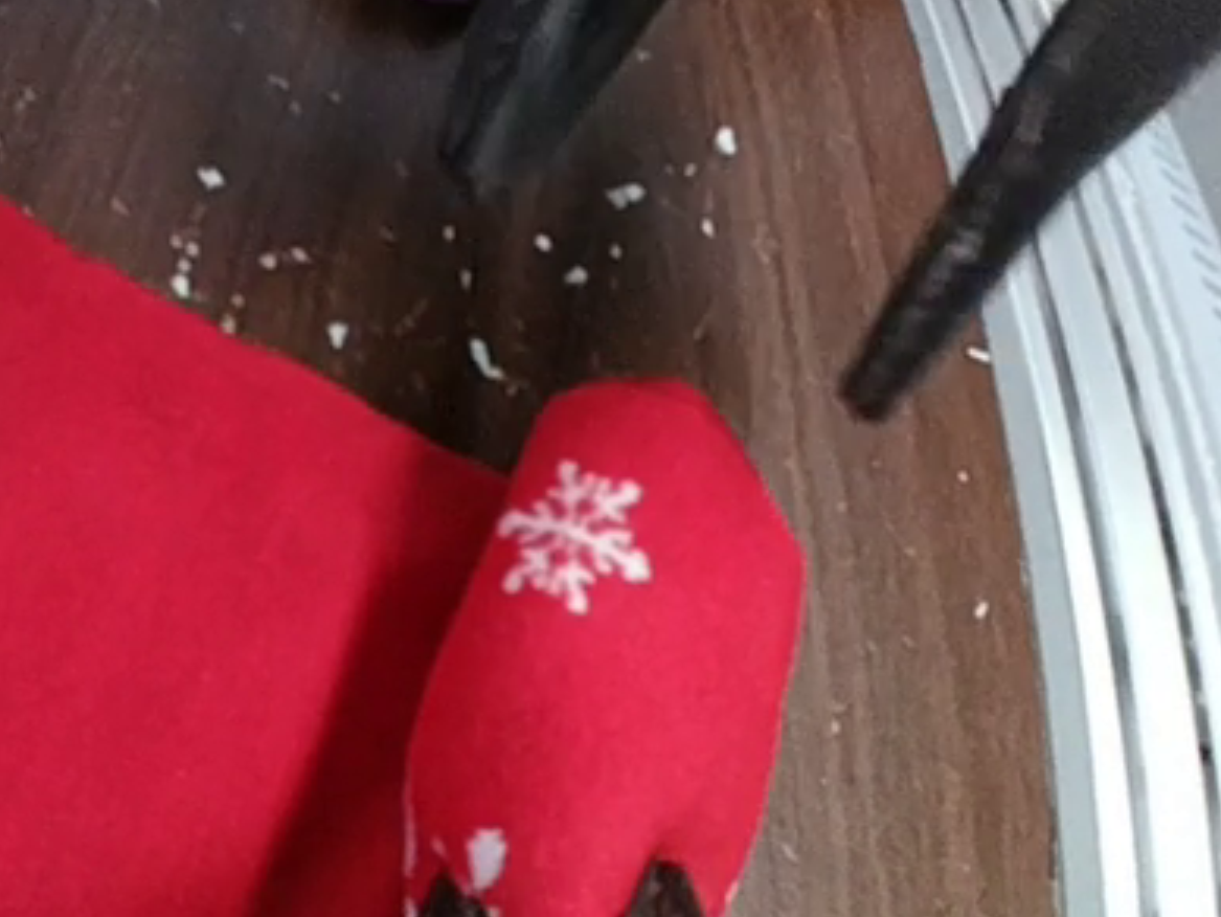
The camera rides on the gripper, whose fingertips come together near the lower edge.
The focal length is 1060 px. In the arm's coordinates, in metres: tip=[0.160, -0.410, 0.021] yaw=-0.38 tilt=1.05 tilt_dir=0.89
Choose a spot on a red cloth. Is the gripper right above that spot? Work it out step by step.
Red cloth: at (10, 629)
Spot straight below the gripper: (556, 909)
Gap right in the image ~ -0.055 m
Gap up in the image ~ 0.022 m
Image right, in the arm's axes = (cos(yaw), sin(yaw)) = (cos(-0.38), sin(-0.38)) = (0.929, -0.371)
Image up, in the arm's axes = (-sin(yaw), cos(yaw)) = (0.371, 0.929)
Move = gap right * image right + gap up * image up = -0.055 * (0.929, -0.371) + 0.022 * (0.371, 0.929) = (-0.043, 0.041) m
Goal = tip + move = (0.160, -0.410) + (-0.043, 0.041) = (0.117, -0.369) m
Length of the move = sqrt((-0.043)**2 + 0.041**2) = 0.059 m
Lined up (within 0.02 m)? 0.059 >= 0.02, so no
